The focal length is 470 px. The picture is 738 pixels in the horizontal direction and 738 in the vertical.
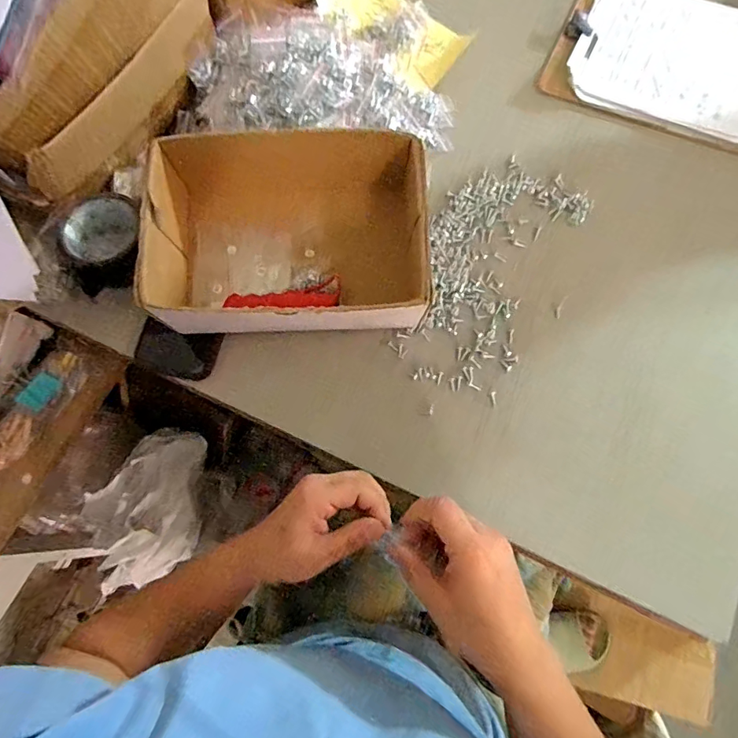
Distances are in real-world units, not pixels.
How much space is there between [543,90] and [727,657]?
1476mm

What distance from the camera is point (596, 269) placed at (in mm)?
496

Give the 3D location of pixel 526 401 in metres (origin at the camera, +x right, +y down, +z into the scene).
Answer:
(0.154, 0.032, 0.460)

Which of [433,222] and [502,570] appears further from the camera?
[433,222]

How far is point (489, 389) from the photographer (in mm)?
466

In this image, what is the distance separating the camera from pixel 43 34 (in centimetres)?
39.3

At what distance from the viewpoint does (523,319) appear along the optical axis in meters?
0.49

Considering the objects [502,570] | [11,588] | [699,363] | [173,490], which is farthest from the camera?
[173,490]

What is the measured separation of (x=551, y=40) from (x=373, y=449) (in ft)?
1.92

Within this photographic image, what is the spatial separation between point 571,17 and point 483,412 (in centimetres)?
55.9

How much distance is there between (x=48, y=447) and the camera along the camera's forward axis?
55.4 cm

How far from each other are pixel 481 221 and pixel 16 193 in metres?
0.47

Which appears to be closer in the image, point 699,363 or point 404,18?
point 699,363

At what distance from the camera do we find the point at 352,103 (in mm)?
537

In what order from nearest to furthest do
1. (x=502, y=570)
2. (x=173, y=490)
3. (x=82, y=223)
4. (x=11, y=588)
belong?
(x=502, y=570) < (x=82, y=223) < (x=11, y=588) < (x=173, y=490)

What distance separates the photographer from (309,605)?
53.3cm

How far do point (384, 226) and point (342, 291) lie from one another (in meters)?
0.08

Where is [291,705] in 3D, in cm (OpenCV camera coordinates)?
(-4.9, 21.4, 29.9)

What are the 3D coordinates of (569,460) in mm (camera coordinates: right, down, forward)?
(186, 85, 437)

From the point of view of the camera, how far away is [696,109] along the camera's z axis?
0.57m

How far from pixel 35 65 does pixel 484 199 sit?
441mm

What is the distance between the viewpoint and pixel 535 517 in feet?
1.38

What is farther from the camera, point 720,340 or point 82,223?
point 82,223
